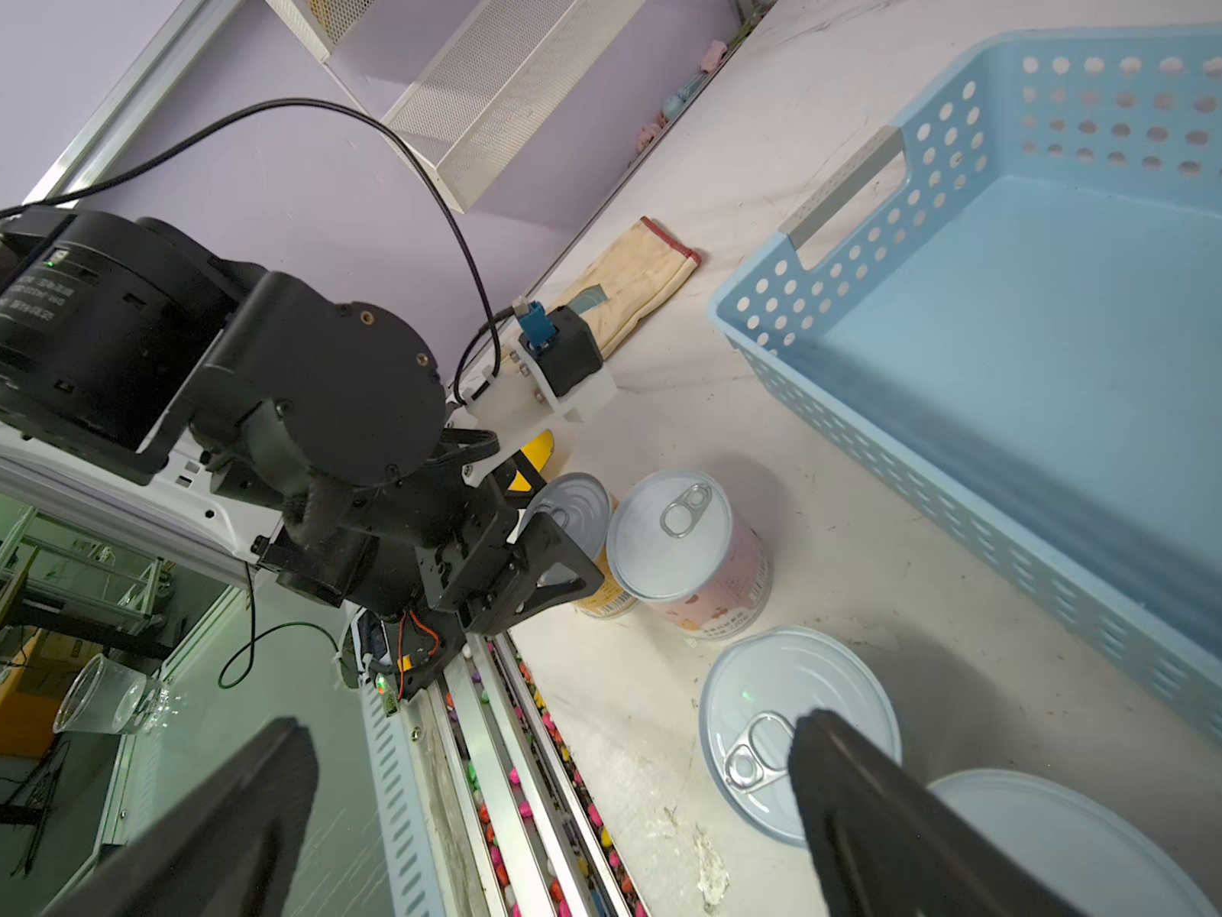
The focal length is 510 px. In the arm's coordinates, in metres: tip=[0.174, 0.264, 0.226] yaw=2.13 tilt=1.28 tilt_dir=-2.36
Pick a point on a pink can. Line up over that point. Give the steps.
Pink can: pixel (685, 552)
Going straight down, the gripper lands at: (795, 847)
Offset right in the picture ≈ -0.019 m
Offset up in the picture ≈ 0.120 m
Picture right, in the arm's axes = (cos(yaw), sin(yaw)) = (cos(2.13), sin(2.13)) = (-0.531, 0.848)
Picture up, in the arm's axes = (-sin(yaw), cos(yaw)) = (-0.848, -0.531)
Move = offset right × picture right + offset up × picture up = -0.019 × (-0.531, 0.848) + 0.120 × (-0.848, -0.531) = (-0.092, -0.080) m
New position = tip + move = (0.174, 0.264) + (-0.092, -0.080) = (0.082, 0.184) m
Distance to move = √((-0.092)² + (-0.080)²) = 0.122 m
Lined up already (within 0.02 m)? 0.122 ≥ 0.02, so no
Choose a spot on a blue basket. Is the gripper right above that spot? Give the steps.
Blue basket: pixel (1031, 345)
Going straight down, the gripper lands at: (795, 847)
Offset right in the picture ≈ 0.170 m
Offset up in the picture ≈ 0.196 m
Picture right, in the arm's axes = (cos(yaw), sin(yaw)) = (cos(2.13), sin(2.13)) = (-0.531, 0.848)
Picture up, in the arm's axes = (-sin(yaw), cos(yaw)) = (-0.848, -0.531)
Move = offset right × picture right + offset up × picture up = 0.170 × (-0.531, 0.848) + 0.196 × (-0.848, -0.531) = (-0.256, 0.040) m
New position = tip + move = (0.174, 0.264) + (-0.256, 0.040) = (-0.082, 0.304) m
Distance to move = √((-0.256)² + 0.040²) = 0.259 m
Lined up (within 0.02 m)? 0.259 ≥ 0.02, so no
